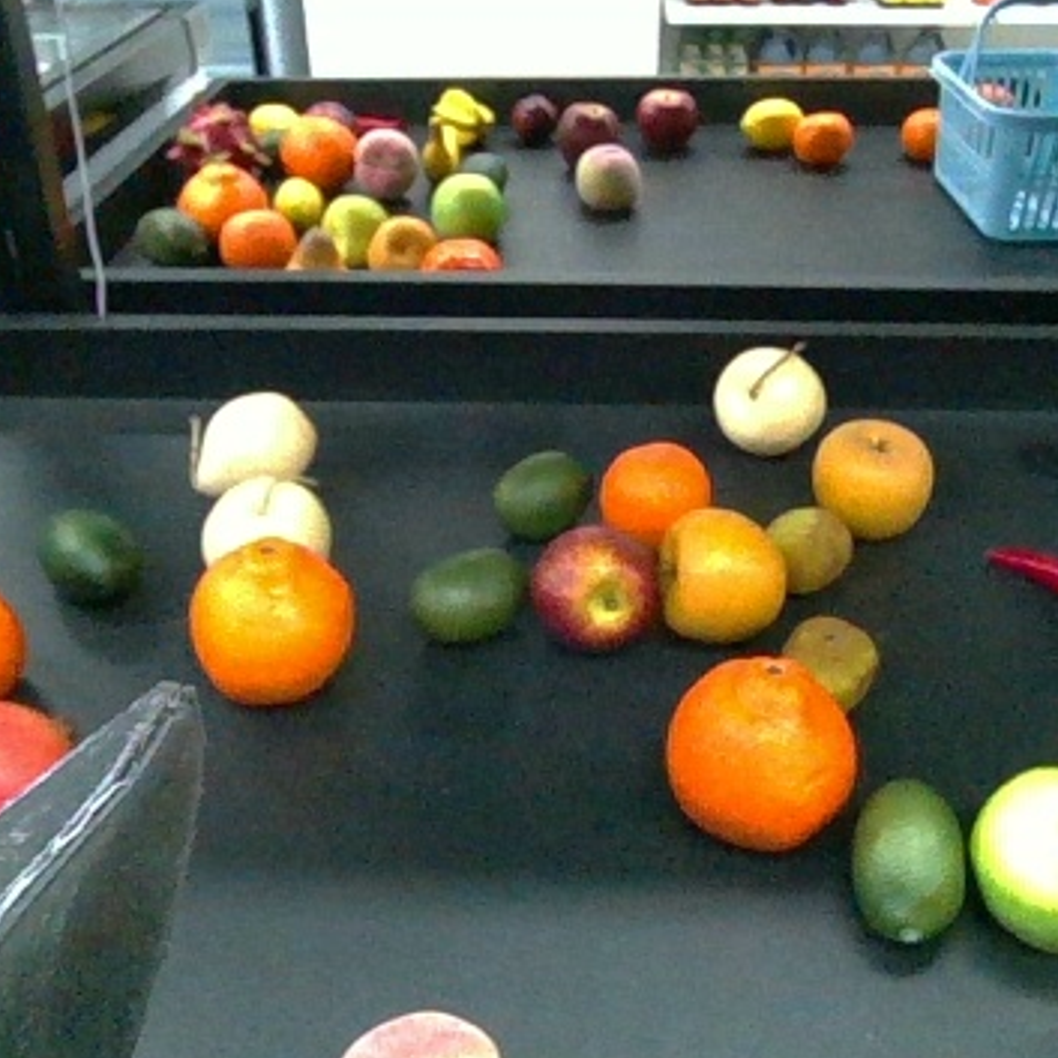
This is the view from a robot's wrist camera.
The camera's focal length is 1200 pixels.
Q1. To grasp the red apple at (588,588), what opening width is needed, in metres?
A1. About 0.078 metres

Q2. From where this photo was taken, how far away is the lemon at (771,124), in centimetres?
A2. About 168.2 centimetres

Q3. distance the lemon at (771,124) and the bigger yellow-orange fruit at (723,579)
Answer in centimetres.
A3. About 111.2 centimetres

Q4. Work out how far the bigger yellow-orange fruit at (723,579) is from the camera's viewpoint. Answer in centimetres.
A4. About 73.3 centimetres

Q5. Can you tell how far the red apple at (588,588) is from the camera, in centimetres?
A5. About 73.0 centimetres

